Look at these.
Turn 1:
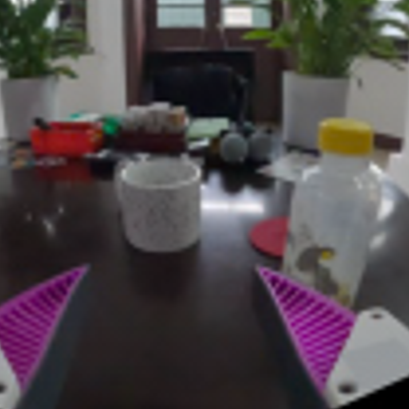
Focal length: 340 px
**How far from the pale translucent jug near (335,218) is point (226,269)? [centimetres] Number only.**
15.9

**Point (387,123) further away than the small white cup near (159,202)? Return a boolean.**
true

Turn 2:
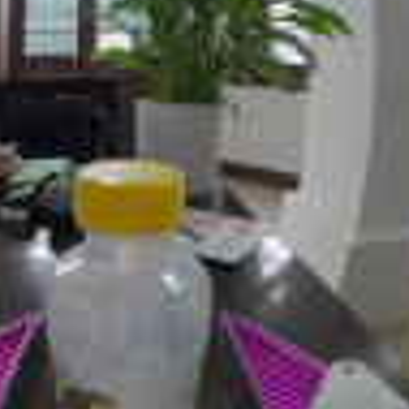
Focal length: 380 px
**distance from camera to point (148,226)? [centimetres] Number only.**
11.8

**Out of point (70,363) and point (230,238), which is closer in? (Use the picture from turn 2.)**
point (70,363)

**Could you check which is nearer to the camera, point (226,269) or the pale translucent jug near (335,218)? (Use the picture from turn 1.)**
pale translucent jug near (335,218)

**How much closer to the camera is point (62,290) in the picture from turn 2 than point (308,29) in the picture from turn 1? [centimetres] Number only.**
48.9

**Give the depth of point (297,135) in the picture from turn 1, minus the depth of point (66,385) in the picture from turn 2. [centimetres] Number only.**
59.1

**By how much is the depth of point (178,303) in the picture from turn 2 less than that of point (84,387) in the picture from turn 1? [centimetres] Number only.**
8.2

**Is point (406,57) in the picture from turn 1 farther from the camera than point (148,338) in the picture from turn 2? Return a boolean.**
true

